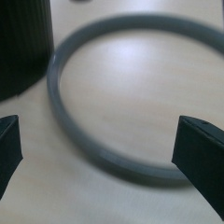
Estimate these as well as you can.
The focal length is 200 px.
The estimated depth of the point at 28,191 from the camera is 171 millimeters.
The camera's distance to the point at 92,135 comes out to 210 millimeters.
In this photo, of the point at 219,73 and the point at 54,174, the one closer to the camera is the point at 54,174.
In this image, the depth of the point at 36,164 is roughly 185 millimeters.
